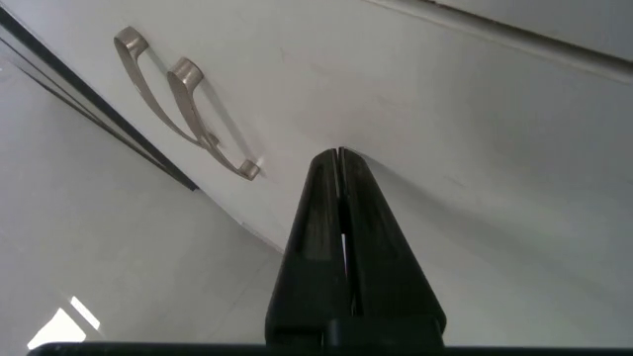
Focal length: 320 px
Between the spot at <26, 129> and the spot at <204, 217>, which is further from where the shot was taken? Use a full sentence.
=> Of the spot at <204, 217> and the spot at <26, 129>, the one with the larger depth is the spot at <26, 129>.
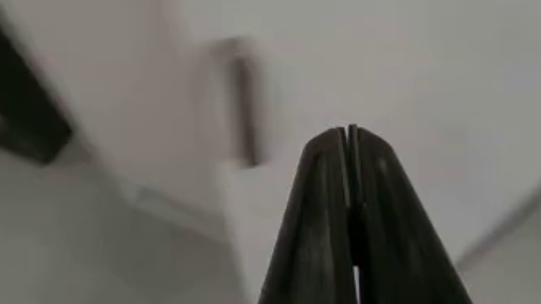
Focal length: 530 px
Between the spot at <137, 274> and the spot at <507, 182>, which is further from where the shot was taken? Use a full sentence.
=> Of the spot at <507, 182> and the spot at <137, 274>, the one with the larger depth is the spot at <137, 274>.
